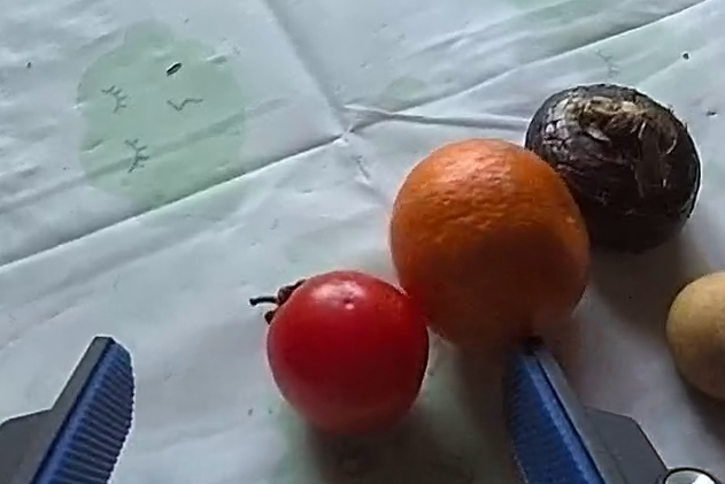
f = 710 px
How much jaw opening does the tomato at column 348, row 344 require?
1.1 in or so.
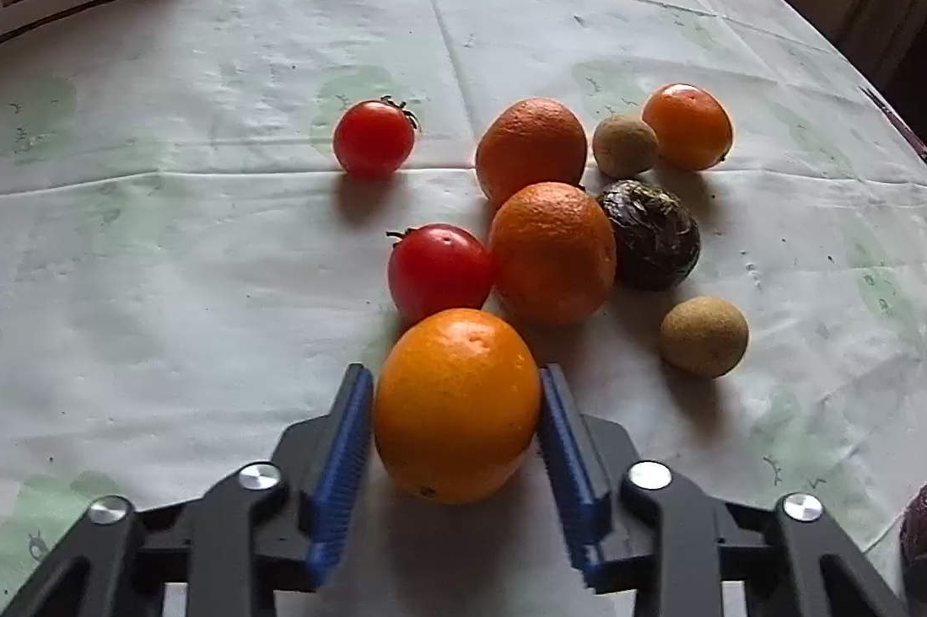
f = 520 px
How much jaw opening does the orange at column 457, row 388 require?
1.3 in or so.
